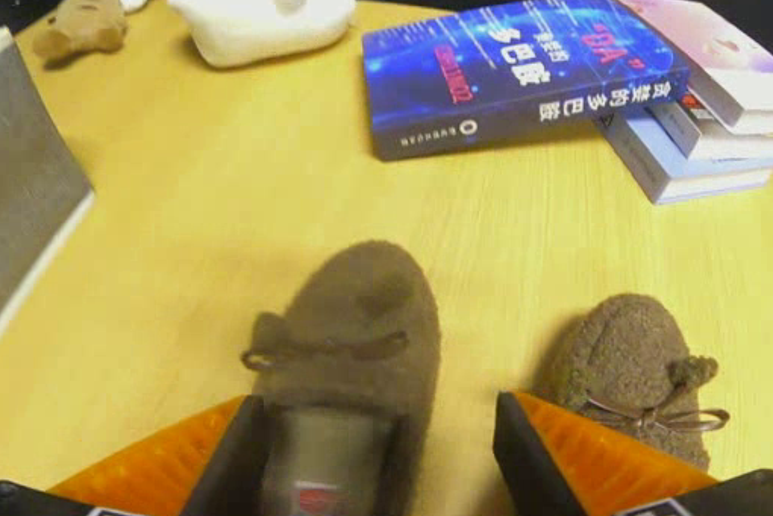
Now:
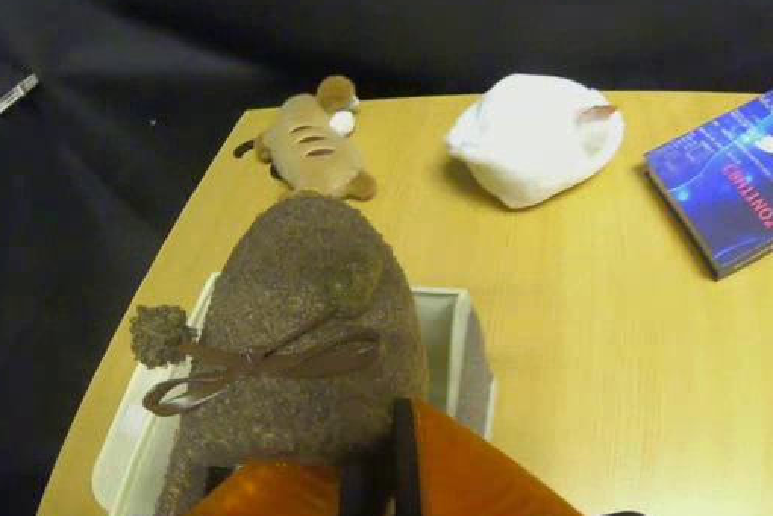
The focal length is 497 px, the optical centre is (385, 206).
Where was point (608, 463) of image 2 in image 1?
[154, 305]
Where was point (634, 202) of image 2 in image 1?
[339, 80]
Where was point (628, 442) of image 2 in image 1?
[181, 299]
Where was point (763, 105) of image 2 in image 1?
[522, 7]
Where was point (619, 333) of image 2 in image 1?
[234, 186]
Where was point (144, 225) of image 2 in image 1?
out of view
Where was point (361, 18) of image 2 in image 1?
out of view
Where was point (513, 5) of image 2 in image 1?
out of view
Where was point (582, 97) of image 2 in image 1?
out of view
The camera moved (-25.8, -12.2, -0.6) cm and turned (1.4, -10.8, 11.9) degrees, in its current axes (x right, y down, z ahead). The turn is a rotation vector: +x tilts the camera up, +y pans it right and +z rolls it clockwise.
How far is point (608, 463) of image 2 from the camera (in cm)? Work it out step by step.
In image 1: (154, 305)
Lens distortion: too large to triangulate
Depth ≈ 32.3 cm
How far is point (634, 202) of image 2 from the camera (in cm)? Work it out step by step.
In image 1: (339, 80)
Lens distortion: too large to triangulate
Depth ≈ 49.7 cm
